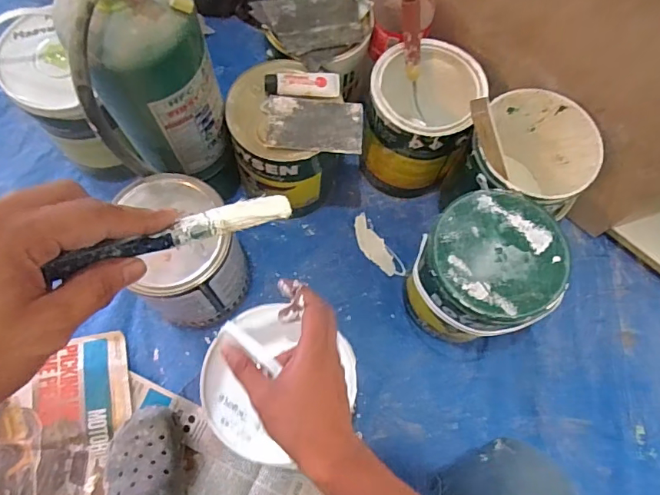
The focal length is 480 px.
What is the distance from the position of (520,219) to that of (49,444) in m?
0.728

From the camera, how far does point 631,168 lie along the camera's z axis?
2.299ft

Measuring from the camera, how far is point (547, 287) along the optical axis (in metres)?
0.591

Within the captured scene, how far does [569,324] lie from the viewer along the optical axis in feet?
2.608

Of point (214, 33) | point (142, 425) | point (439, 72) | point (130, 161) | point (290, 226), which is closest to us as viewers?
point (130, 161)

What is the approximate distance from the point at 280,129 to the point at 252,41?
397 mm

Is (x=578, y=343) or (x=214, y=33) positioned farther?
(x=214, y=33)

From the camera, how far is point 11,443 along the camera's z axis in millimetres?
679

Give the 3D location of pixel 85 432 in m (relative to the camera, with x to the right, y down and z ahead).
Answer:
(-0.358, 0.270, 0.691)

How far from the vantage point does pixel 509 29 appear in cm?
70.4

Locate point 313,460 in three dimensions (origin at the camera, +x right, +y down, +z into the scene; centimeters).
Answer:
(-1.3, 16.3, 36.5)

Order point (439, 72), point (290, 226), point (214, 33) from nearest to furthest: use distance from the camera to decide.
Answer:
1. point (439, 72)
2. point (290, 226)
3. point (214, 33)

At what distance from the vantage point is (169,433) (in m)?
0.665

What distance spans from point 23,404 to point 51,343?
2.031ft

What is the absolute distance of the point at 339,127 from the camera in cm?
65.8

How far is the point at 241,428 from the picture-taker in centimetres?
51.6

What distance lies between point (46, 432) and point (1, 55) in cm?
53.1

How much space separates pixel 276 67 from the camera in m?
0.685

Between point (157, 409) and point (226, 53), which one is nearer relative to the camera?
point (157, 409)

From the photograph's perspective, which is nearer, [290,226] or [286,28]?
[286,28]

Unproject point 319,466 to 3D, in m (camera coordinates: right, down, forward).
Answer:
(-0.008, 0.167, 0.364)

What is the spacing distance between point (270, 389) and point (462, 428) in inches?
17.63

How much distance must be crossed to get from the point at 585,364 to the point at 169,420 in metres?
0.645
